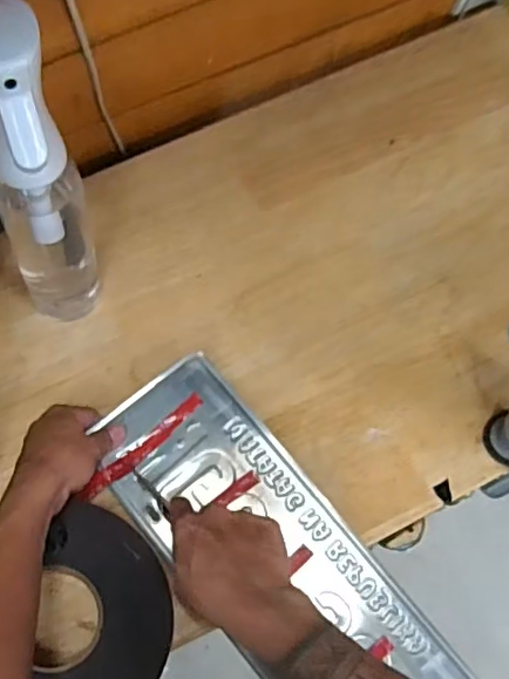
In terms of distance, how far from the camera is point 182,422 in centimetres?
56.4

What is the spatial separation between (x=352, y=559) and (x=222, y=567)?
0.573 feet

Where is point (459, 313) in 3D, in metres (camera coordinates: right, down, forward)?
(0.192, -0.020, 0.671)

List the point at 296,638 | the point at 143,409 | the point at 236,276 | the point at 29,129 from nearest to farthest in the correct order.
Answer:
the point at 296,638 < the point at 29,129 < the point at 143,409 < the point at 236,276

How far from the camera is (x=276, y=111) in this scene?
75.2 cm

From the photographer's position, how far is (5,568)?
0.365m

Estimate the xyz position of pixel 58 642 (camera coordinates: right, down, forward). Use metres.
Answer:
(-0.158, 0.244, 0.485)

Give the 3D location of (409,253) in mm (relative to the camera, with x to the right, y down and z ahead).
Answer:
(149, -79, 697)

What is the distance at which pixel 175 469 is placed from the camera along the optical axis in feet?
1.789

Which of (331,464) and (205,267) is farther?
(205,267)

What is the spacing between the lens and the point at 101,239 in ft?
2.192

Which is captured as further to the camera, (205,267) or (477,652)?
(477,652)

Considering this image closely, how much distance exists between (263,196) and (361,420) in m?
0.252

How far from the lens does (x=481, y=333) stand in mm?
660

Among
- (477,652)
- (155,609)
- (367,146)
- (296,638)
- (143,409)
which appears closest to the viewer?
(296,638)

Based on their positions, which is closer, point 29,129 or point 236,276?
point 29,129

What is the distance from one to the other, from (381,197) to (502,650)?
0.999 metres

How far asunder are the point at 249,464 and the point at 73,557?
168 millimetres

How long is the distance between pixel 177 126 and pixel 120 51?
0.142 metres

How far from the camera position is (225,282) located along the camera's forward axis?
65.7 centimetres

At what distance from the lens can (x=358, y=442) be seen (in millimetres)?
597

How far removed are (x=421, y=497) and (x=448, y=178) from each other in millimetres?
343

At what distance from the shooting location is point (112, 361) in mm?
608
